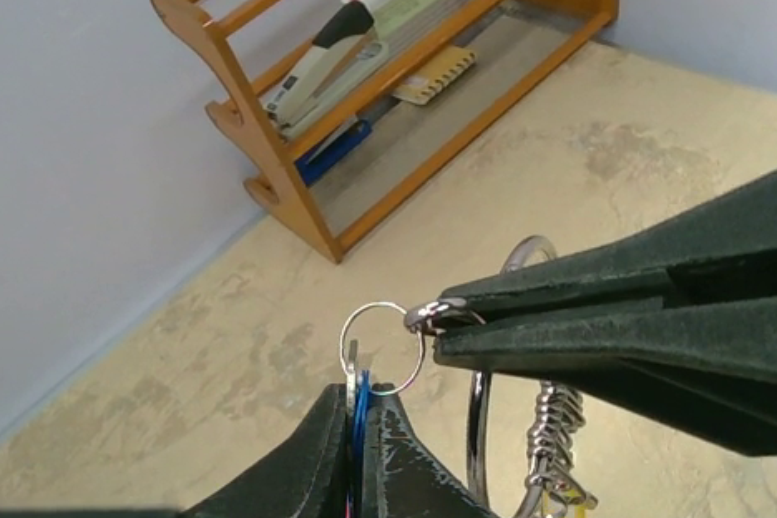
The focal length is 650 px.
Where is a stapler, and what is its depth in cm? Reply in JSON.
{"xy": [342, 55], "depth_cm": 63.2}
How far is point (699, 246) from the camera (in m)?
0.105
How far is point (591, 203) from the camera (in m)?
0.664
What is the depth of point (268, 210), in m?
0.800
